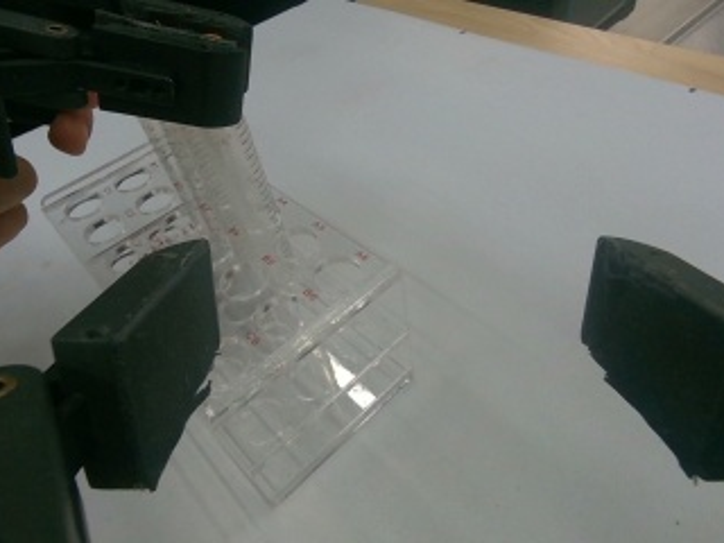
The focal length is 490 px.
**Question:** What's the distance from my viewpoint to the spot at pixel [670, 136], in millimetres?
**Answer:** 309 millimetres

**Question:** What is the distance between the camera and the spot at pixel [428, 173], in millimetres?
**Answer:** 316 millimetres

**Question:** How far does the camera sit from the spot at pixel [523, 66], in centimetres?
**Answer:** 39.2 centimetres

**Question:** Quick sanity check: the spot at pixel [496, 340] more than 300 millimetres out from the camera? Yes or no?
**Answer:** no

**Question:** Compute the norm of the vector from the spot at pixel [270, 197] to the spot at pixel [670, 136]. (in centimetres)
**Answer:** 26.2 centimetres

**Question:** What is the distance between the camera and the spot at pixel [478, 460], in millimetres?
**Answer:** 192 millimetres

